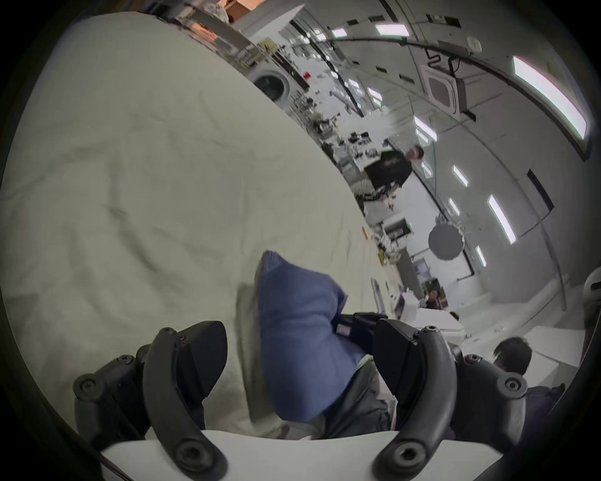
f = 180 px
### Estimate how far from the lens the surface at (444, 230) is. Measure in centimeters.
approximately 286.4 centimeters

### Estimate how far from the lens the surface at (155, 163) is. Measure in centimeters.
approximately 13.0 centimeters

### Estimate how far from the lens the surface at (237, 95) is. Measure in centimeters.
approximately 38.0 centimeters

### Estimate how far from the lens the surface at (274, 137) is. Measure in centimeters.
approximately 45.7 centimeters

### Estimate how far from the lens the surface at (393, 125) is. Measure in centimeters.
approximately 575.7 centimeters

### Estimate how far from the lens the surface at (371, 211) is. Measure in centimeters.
approximately 485.9 centimeters

